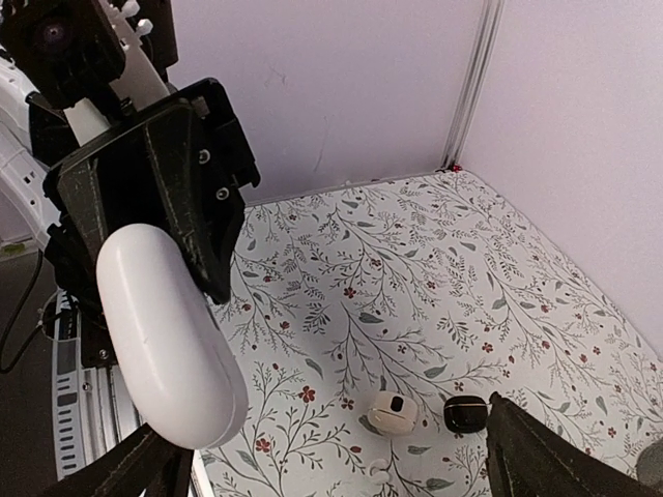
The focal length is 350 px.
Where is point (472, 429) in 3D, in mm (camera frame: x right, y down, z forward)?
(154, 201, 334)

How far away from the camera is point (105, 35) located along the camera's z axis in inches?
3.57

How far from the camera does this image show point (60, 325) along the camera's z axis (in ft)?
1.226

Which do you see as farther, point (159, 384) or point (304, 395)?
point (304, 395)

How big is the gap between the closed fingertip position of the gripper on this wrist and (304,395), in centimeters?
29.9

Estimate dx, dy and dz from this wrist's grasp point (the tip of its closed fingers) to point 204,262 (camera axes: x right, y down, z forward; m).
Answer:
(-0.039, -0.048, 0.006)

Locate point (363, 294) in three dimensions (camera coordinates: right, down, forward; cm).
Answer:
(4.2, 6.6, 48.6)

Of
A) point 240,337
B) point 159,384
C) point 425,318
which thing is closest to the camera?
point 159,384

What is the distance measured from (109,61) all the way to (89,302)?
1.146 feet

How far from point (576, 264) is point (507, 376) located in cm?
34.4

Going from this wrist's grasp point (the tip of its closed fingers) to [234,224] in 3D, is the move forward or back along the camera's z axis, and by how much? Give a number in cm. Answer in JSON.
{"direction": "forward", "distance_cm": 6.2}

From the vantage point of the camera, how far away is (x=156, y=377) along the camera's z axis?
0.216 ft

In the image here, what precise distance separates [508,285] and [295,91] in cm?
48.8

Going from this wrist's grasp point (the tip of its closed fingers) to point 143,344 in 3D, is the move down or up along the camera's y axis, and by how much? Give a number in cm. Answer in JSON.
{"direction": "up", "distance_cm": 3.1}

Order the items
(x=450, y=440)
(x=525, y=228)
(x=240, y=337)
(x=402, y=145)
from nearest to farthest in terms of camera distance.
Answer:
(x=450, y=440) < (x=240, y=337) < (x=525, y=228) < (x=402, y=145)

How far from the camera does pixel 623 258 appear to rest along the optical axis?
49.3 centimetres

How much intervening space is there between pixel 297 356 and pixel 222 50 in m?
0.459

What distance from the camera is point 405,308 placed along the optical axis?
47.7 cm

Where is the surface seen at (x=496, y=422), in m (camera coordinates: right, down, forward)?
(0.048, 0.052, 0.088)

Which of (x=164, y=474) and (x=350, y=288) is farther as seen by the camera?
(x=350, y=288)

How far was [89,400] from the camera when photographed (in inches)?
12.29

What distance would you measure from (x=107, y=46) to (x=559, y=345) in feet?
1.945

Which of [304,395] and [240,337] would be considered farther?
[240,337]

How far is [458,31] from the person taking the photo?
61.5cm

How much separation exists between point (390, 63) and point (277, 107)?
0.774 ft

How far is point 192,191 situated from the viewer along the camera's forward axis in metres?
0.110

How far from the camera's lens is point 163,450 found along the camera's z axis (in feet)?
0.249
